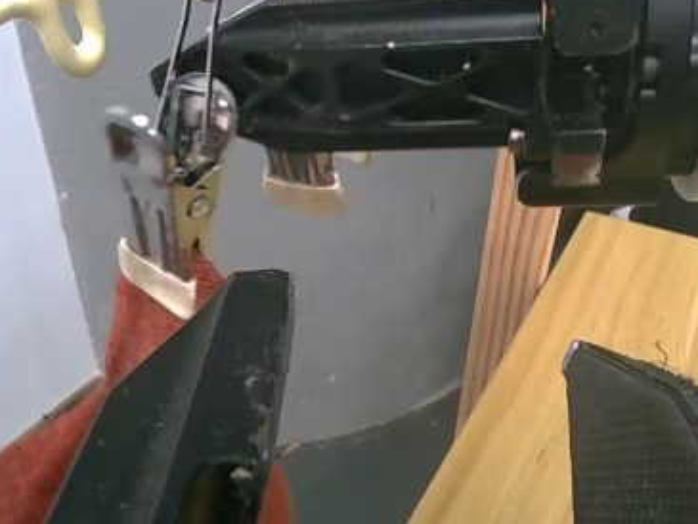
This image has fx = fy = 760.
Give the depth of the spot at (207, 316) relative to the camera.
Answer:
8.2 cm
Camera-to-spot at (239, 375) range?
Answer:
7.4 cm
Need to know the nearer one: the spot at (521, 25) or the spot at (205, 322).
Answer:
the spot at (205, 322)
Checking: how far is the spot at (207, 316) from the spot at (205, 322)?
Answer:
0.1 cm
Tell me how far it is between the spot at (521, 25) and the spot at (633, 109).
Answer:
2.5 cm
